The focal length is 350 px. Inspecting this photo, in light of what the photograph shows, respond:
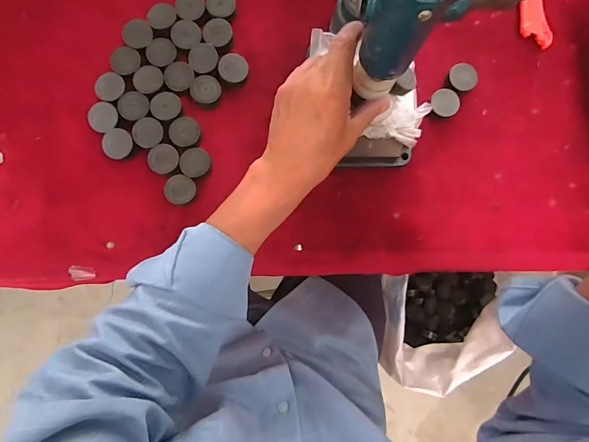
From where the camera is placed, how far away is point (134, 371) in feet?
0.93

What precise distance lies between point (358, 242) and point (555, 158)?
24.9 cm

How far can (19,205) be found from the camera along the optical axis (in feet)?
1.30

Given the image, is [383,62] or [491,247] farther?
[491,247]

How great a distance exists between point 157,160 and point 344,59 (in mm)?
224

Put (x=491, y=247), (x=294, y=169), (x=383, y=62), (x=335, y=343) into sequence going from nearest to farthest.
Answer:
(x=383, y=62)
(x=294, y=169)
(x=491, y=247)
(x=335, y=343)

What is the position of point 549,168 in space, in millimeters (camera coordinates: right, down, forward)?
(296, -61, 411)

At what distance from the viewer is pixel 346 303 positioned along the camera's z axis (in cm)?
56.1

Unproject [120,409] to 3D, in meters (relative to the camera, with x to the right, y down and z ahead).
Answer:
(-0.121, 0.130, 0.245)

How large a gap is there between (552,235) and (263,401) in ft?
1.21

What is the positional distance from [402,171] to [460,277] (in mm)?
369

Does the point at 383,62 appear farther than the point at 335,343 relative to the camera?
No

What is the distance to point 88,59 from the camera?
393mm

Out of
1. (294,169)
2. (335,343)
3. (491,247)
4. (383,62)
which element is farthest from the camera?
(335,343)

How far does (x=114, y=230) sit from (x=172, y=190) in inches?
3.20

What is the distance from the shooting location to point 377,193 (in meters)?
0.41

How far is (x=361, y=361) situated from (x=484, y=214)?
11.08 inches

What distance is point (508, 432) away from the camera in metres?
0.28

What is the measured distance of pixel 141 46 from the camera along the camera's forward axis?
1.301ft

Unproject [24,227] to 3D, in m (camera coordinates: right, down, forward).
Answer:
(-0.302, 0.007, 0.398)

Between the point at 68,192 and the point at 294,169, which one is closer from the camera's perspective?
the point at 294,169

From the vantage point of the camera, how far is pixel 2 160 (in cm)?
39.7

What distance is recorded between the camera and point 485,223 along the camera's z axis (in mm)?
395
